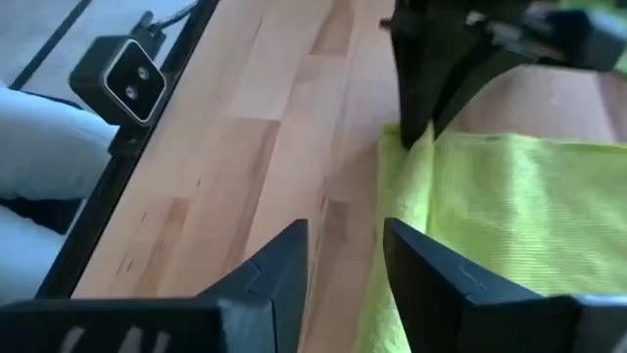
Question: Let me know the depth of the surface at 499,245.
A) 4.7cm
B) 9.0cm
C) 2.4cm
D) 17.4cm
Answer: D) 17.4cm

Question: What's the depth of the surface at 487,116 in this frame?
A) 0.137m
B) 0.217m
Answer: B) 0.217m

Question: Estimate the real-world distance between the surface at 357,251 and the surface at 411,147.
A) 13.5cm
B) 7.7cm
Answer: B) 7.7cm

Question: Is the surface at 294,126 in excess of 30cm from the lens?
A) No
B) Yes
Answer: A) No

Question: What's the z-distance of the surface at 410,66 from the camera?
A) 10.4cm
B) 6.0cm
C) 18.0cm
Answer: C) 18.0cm

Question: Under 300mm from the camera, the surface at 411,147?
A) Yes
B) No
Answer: A) Yes

